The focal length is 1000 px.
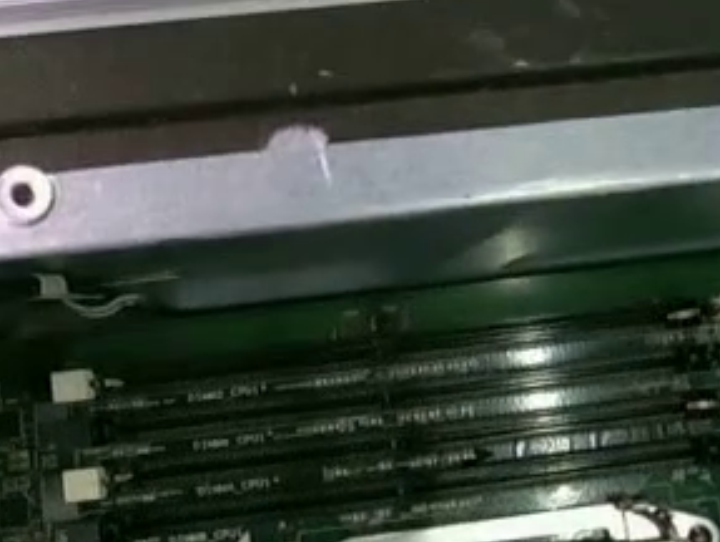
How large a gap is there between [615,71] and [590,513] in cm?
16.6

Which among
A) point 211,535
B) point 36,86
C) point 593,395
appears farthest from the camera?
point 593,395

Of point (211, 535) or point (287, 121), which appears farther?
point (211, 535)

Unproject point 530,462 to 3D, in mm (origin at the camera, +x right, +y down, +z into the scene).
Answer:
(37, 43, 236)

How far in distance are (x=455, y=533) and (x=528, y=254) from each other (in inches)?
2.50

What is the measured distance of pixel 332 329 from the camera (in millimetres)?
232

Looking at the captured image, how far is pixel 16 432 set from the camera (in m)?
0.214

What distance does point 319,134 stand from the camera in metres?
0.083

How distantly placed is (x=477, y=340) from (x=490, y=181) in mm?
154

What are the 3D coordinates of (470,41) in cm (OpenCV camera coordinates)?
(0.9, -1.9, 8.6)

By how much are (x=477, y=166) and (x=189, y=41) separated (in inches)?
1.04

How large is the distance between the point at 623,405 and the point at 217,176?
179mm

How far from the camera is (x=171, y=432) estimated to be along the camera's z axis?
0.719 feet

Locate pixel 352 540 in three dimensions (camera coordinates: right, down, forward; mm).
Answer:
(-2, 59, 226)

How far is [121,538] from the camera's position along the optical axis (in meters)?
0.214

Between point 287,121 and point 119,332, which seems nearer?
point 287,121

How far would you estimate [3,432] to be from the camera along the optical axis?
213 mm

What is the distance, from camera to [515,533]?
232mm

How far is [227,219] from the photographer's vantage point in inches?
3.20

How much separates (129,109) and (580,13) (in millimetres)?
39

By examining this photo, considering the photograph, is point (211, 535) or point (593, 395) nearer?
point (211, 535)

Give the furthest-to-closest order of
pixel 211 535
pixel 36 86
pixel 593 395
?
pixel 593 395 > pixel 211 535 > pixel 36 86

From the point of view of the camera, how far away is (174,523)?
0.218 metres
